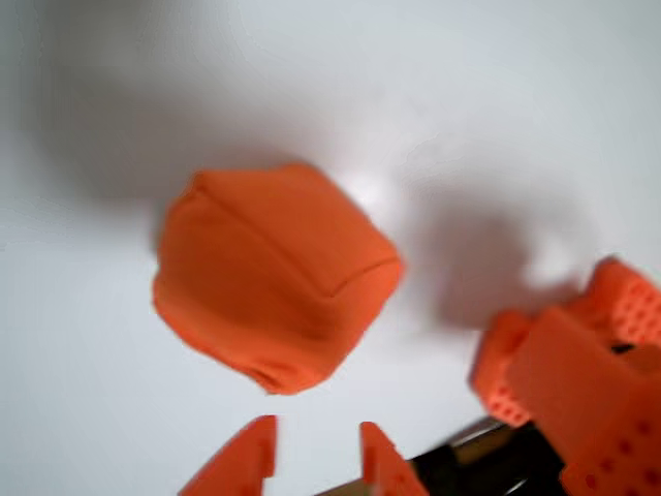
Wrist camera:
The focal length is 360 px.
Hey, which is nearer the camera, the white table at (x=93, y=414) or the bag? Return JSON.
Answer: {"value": "bag"}
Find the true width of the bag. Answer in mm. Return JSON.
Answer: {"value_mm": 73}
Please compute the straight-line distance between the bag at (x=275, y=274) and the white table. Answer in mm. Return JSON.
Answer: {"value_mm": 161}
